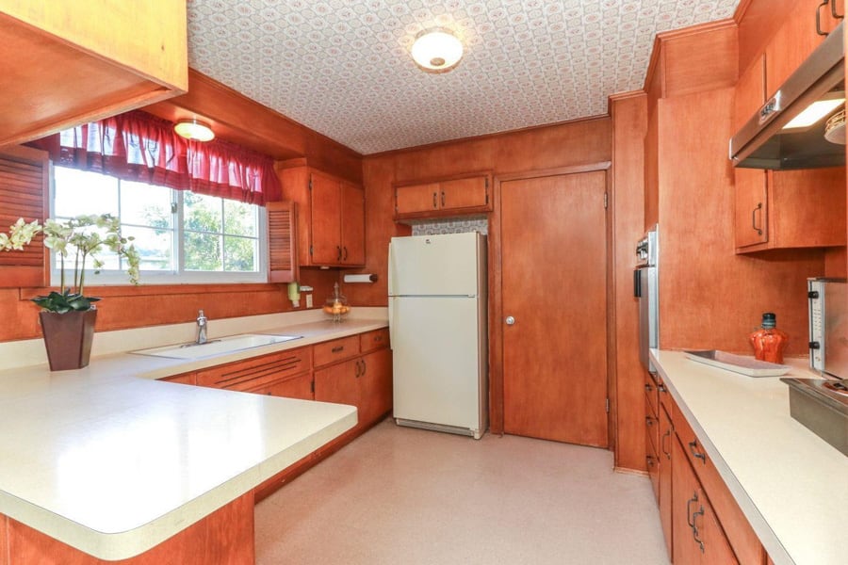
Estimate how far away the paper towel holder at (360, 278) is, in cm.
367.6
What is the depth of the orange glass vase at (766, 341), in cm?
166.2
